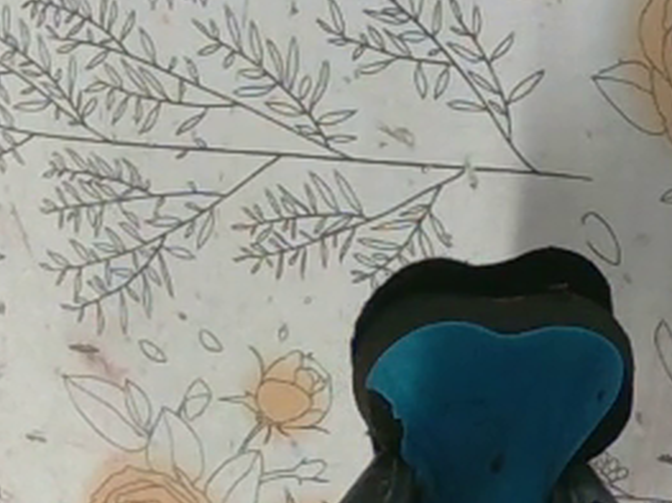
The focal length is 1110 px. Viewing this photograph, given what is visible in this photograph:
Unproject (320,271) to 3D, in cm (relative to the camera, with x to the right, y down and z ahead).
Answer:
(-0.2, 0.5, 23.0)

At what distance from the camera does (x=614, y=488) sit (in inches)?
8.12

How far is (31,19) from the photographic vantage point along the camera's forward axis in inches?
10.00

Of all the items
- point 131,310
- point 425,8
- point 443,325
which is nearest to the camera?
point 443,325

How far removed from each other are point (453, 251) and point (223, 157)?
0.176ft

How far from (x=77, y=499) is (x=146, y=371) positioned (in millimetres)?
40

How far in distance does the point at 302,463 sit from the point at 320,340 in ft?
0.092

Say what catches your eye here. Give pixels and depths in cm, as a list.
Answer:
- blue eraser [491,453]: 13.0 cm

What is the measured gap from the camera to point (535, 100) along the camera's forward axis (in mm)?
203

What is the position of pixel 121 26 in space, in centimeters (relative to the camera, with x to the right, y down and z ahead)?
(-4.3, -4.6, 24.3)

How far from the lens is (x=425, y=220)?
217mm

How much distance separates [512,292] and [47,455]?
0.549ft

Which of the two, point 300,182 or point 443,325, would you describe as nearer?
point 443,325

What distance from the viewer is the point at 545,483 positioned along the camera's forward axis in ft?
0.428

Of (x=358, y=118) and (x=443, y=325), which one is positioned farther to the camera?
(x=358, y=118)

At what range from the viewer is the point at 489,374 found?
0.421 feet

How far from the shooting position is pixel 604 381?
12.7 cm

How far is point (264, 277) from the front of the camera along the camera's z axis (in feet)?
0.775
